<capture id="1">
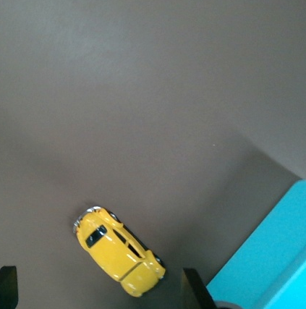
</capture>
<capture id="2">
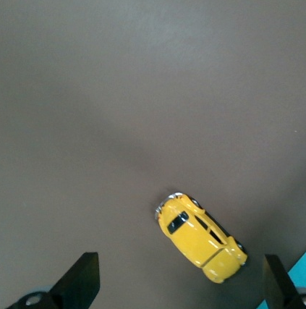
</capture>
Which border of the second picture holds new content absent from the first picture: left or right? Left.
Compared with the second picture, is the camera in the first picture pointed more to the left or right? Right.
